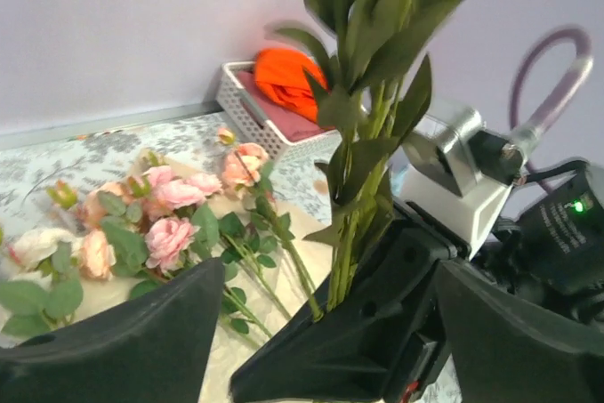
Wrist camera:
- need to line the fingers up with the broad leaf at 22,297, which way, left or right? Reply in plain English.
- Aligning the TCP with the broad leaf at 22,297 requires a shift to the left.
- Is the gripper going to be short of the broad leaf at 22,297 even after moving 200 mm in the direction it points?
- No.
